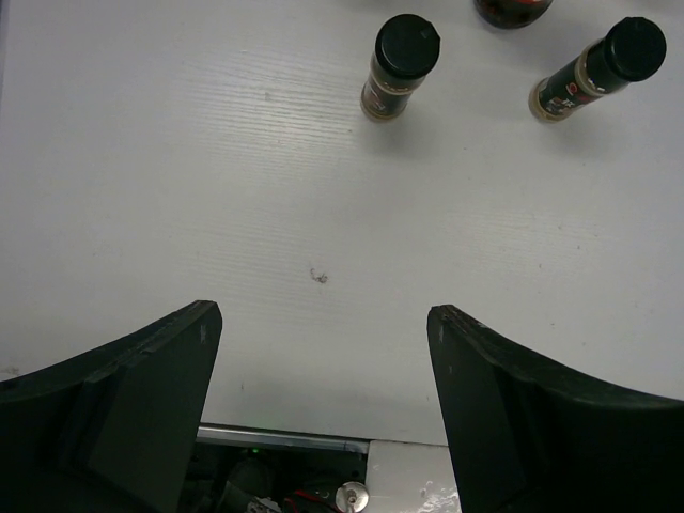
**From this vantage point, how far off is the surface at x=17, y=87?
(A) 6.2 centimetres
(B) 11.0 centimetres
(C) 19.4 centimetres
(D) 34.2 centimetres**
(D) 34.2 centimetres

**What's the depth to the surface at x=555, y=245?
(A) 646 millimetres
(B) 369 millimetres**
(B) 369 millimetres

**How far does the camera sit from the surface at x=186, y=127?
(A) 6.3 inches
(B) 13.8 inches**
(B) 13.8 inches

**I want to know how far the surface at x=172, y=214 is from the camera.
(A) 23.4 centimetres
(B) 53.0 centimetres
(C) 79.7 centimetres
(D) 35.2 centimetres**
(D) 35.2 centimetres

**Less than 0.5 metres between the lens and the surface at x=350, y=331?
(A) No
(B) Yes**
(B) Yes

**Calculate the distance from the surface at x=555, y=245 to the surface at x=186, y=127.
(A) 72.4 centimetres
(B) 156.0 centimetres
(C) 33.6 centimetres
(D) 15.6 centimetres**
(C) 33.6 centimetres

